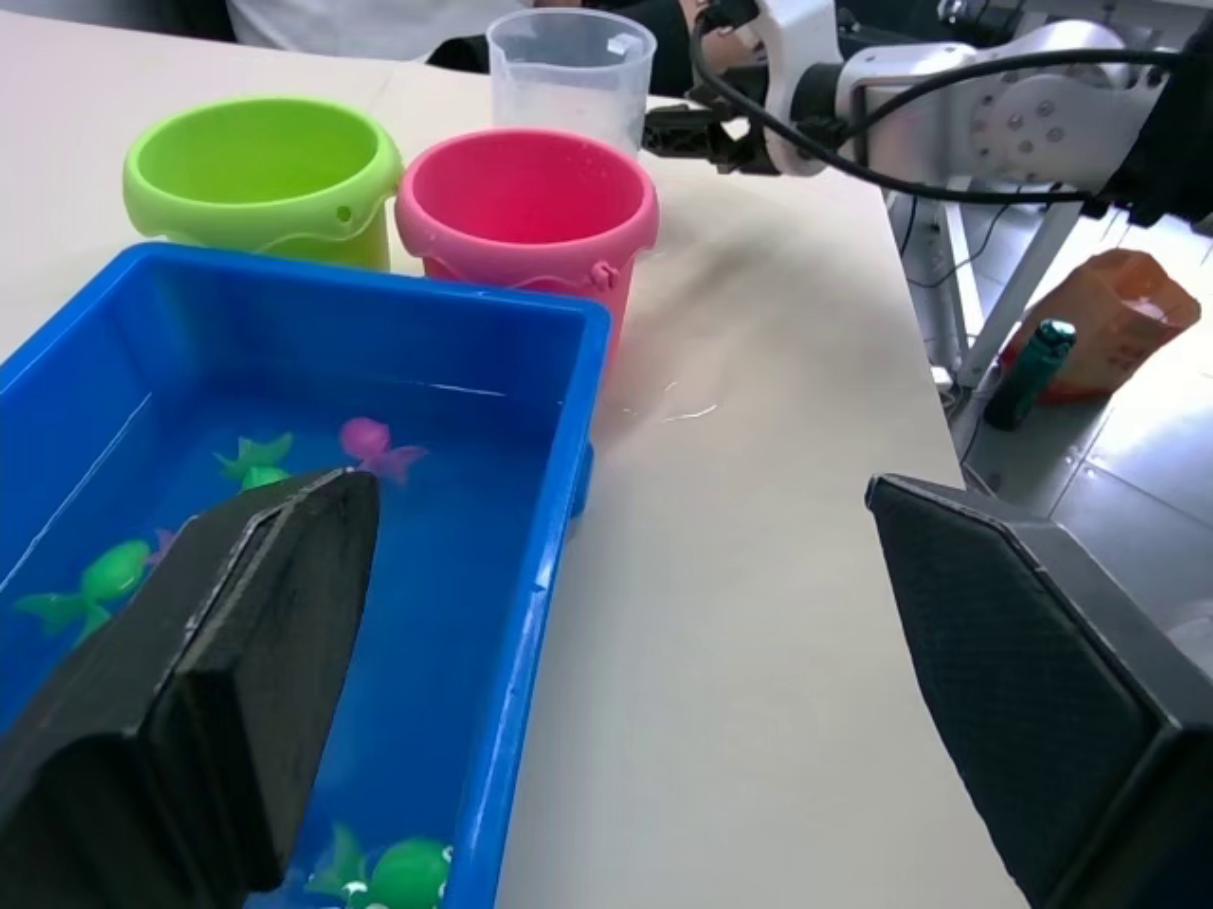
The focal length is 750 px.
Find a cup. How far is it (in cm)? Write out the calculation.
Pixel: (571, 71)
Opposite edges: (492, 63), (647, 88)
Size in the image = √((647 − 492)² + (88 − 63)²) = 157 px
Physical size ≈ 8.8 cm
Distance = focal length × physical size / size in the image = 750 × 8.8 / 157 = 42.0 cm
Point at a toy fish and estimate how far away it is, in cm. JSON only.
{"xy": [116, 572], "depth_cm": 24.5}
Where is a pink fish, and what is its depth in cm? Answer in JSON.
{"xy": [364, 436], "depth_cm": 30.4}
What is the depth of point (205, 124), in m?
0.351
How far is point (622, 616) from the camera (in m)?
0.275
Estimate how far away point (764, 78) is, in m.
0.395
